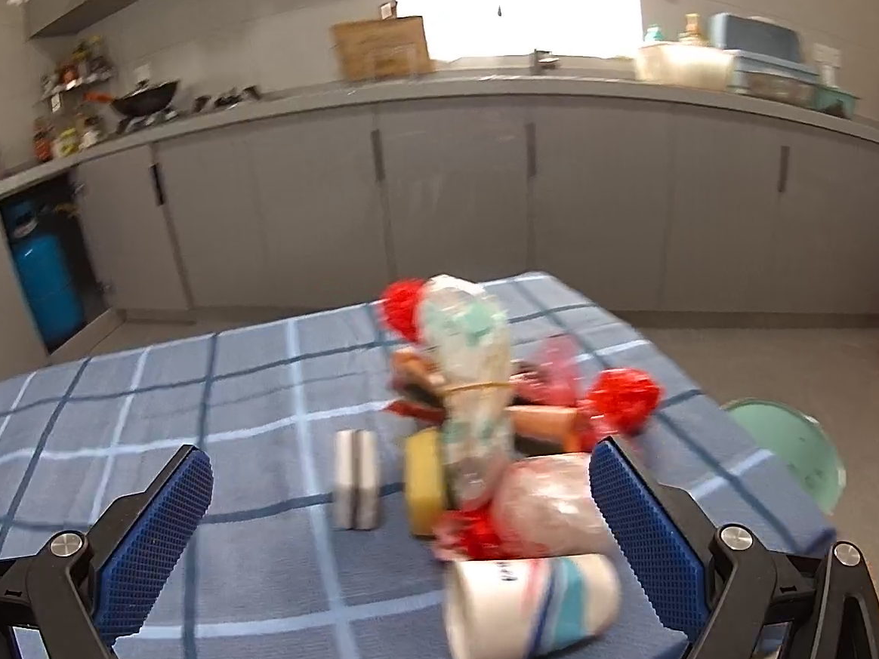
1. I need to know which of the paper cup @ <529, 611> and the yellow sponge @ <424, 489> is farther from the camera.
the yellow sponge
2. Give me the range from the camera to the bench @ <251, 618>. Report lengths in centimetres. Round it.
25 centimetres
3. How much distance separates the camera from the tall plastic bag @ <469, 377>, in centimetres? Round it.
31 centimetres
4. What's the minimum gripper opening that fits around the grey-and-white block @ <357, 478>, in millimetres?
31 millimetres
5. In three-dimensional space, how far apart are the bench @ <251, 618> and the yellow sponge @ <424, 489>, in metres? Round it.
0.15 metres
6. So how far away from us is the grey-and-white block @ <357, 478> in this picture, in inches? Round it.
12 inches
